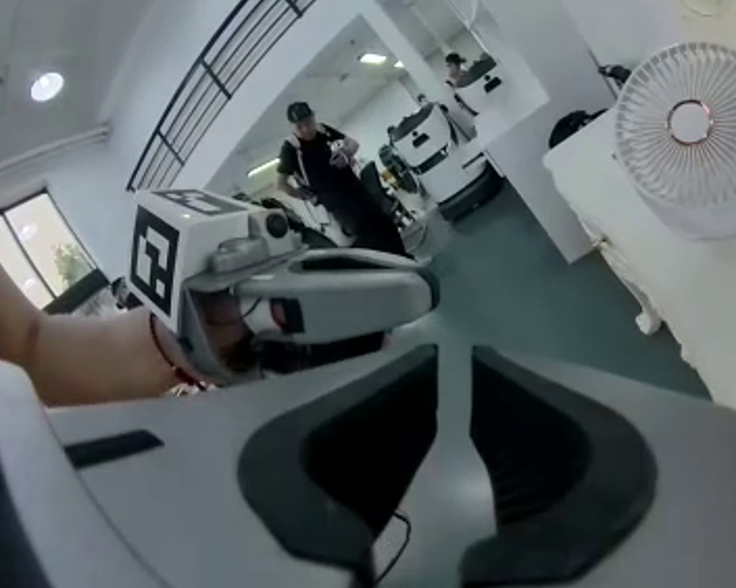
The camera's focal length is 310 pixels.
quick check: pixel <534, 203> or pixel <190, 213> closer to cam?
Answer:
pixel <190, 213>
Give the depth of pixel <595, 182> relative to the camera. Report lengths in cm. Just the number.
Answer:
40.3
Compute the depth of pixel <368, 295> in camera coordinates. Report lengths in cm. Just the number.
Answer:
15.1
Between pixel <534, 203> and pixel <397, 149>, what's the distance (cm)? Just the number.
Answer:
186.5
How far does the camera sit from pixel <655, 28> (cm)? Just the number.
Answer:
33.2
